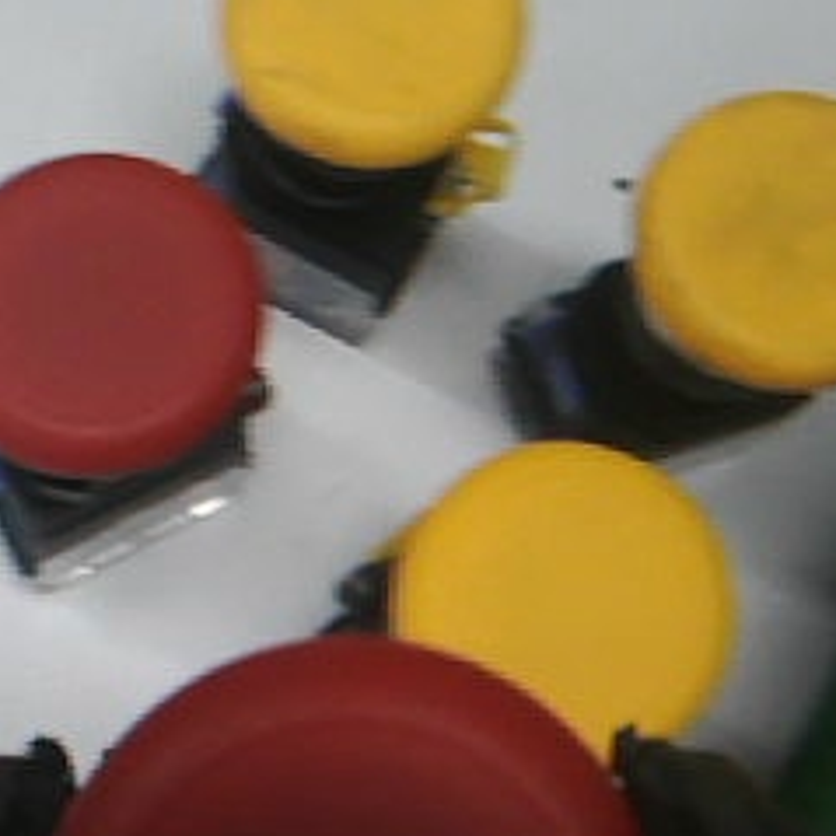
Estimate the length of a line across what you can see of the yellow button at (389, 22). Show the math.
True size ≈ 3.6 cm
Endpoints: (225, 22), (522, 22)
Size in pixels = 522 − 225 = 297 px
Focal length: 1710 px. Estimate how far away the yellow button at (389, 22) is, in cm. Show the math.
Depth = focal length × true size ÷ size in pixels = 1710 × 3.6 ÷ 297 = 20.7 cm
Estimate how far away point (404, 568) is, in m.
0.192
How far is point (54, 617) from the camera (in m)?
0.257
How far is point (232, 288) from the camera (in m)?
0.194
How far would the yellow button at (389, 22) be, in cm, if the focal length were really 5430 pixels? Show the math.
Depth = focal length × true size ÷ size in pixels = 5430 × 3.6 ÷ 297 = 65.8 cm
